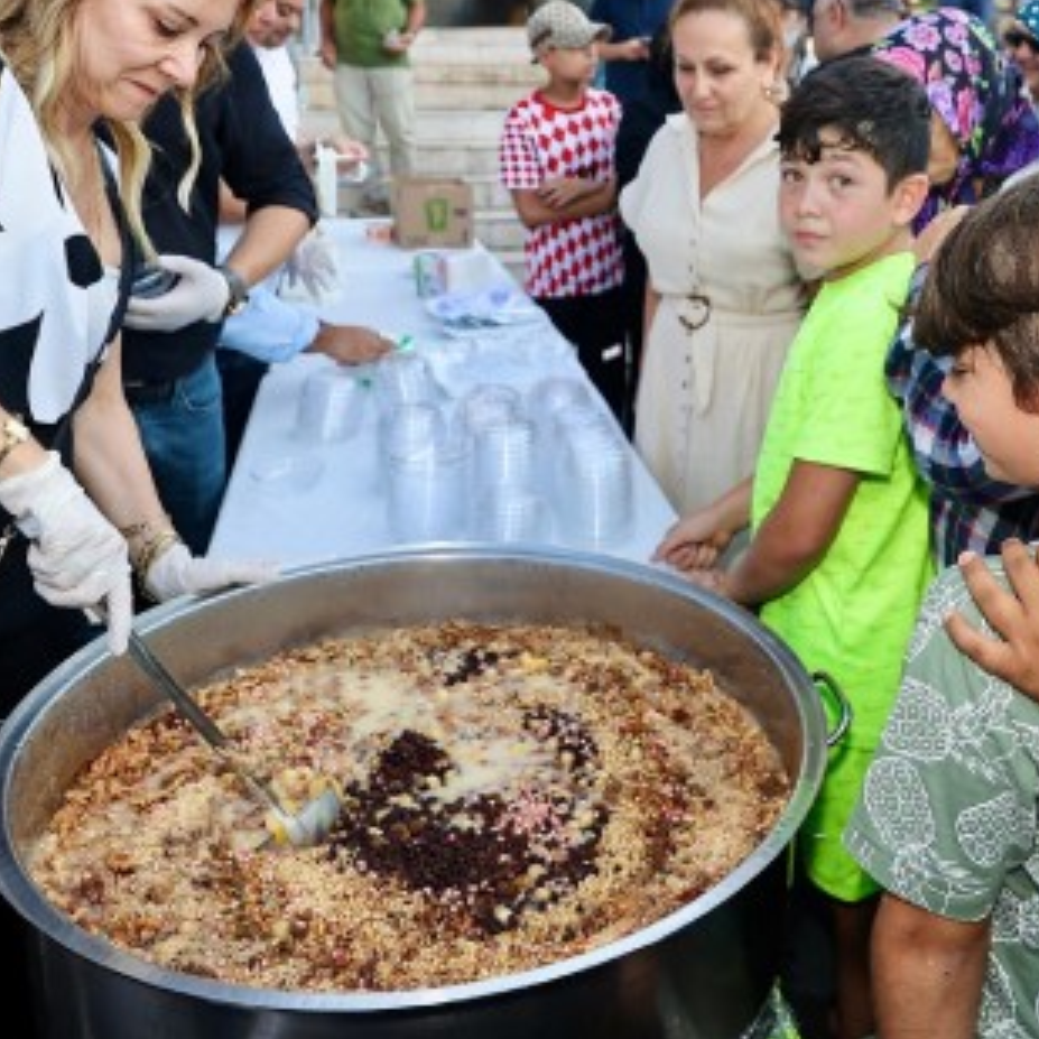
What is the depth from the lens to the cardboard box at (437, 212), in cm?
511.3
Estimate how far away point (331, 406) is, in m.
3.283
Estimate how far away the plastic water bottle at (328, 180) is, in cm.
561.7
